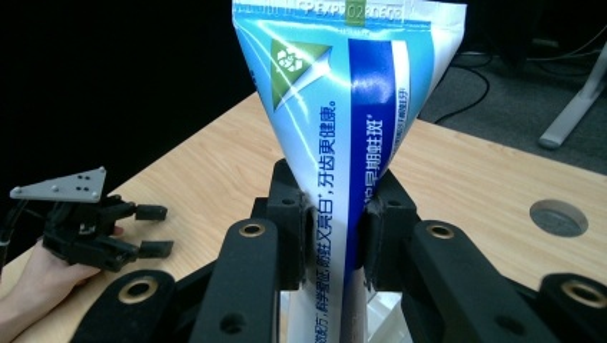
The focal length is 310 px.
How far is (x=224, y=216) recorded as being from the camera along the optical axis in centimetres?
43.1

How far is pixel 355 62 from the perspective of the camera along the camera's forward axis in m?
0.071

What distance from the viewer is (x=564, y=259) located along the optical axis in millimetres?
297

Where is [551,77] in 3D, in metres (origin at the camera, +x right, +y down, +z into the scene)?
(1.144, -0.430, 1.418)

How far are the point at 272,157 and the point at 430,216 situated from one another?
248mm

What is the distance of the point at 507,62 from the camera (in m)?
1.353

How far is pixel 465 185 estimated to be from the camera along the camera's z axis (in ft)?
1.244

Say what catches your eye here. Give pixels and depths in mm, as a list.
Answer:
- tube (348,135): 75 mm

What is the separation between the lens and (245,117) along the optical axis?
591 millimetres

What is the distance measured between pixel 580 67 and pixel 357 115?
6.247 feet

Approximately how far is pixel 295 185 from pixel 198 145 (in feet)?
1.698

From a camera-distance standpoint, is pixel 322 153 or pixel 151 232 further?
pixel 151 232

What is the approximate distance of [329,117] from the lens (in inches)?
2.93

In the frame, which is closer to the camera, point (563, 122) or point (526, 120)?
point (563, 122)

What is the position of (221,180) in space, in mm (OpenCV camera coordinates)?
(-127, 15, 483)

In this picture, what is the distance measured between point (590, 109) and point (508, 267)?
1.383m

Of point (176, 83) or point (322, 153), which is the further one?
point (176, 83)

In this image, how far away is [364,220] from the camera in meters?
0.083
